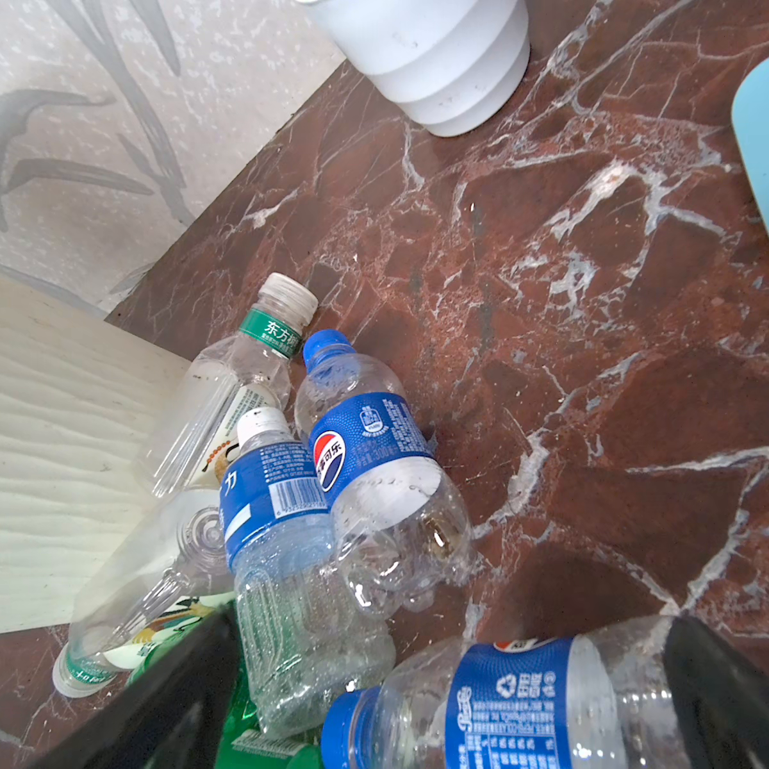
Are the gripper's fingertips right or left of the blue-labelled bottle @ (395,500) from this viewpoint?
right

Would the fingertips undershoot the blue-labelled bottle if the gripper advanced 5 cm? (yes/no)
yes

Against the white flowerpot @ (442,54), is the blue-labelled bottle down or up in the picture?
down

